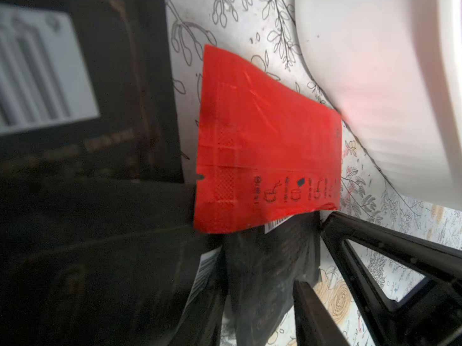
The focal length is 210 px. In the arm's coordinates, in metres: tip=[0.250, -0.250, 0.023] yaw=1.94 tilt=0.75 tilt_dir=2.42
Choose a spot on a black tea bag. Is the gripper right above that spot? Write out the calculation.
Black tea bag: pixel (273, 260)
Spot straight below the gripper: (253, 291)
Gap right in the image ≈ 0.013 m
Gap up in the image ≈ 0.010 m
Image right, in the arm's axes = (cos(yaw), sin(yaw)) = (cos(1.94), sin(1.94)) = (-0.361, 0.933)
Image up, in the arm's axes = (-sin(yaw), cos(yaw)) = (-0.933, -0.361)
Move = gap right * image right + gap up * image up = 0.013 * (-0.361, 0.933) + 0.010 * (-0.933, -0.361) = (-0.014, 0.009) m
New position = tip + move = (0.250, -0.250) + (-0.014, 0.009) = (0.236, -0.241) m
Length of the move = sqrt((-0.014)^2 + 0.009^2) = 0.017 m
Lined up (within 0.02 m)? 0.017 < 0.02, so yes
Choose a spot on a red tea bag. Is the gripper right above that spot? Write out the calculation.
Red tea bag: pixel (270, 150)
Spot straight below the gripper: (253, 291)
Gap right in the image ≈ 0.003 m
Gap up in the image ≈ 0.060 m
Image right, in the arm's axes = (cos(yaw), sin(yaw)) = (cos(1.94), sin(1.94)) = (-0.361, 0.933)
Image up, in the arm's axes = (-sin(yaw), cos(yaw)) = (-0.933, -0.361)
Move = gap right * image right + gap up * image up = 0.003 * (-0.361, 0.933) + 0.060 * (-0.933, -0.361) = (-0.057, -0.019) m
New position = tip + move = (0.250, -0.250) + (-0.057, -0.019) = (0.193, -0.269) m
Length of the move = sqrt((-0.057)^2 + (-0.019)^2) = 0.060 m
Lined up (within 0.02 m)? 0.060 >= 0.02, so no
